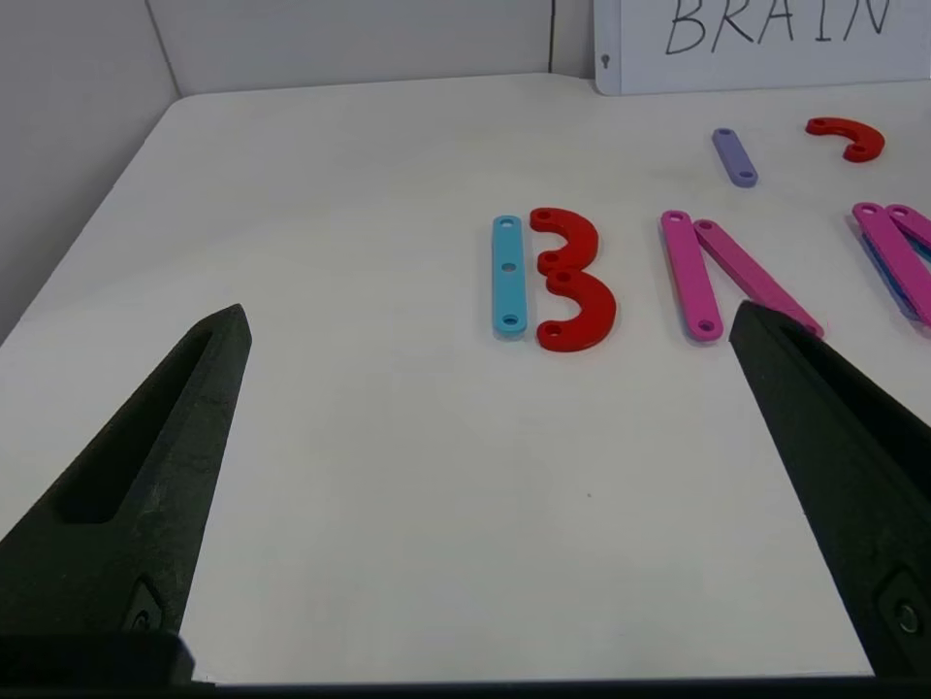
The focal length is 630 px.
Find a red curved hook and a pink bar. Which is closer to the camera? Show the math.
Red curved hook: pixel (866, 147), depth ≈ 48.8 cm
Pink bar: pixel (754, 280), depth ≈ 38.5 cm
Depths: 38.5 < 48.8
Closer: pink bar
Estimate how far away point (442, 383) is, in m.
0.350
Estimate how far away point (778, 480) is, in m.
0.295
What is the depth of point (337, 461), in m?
0.318
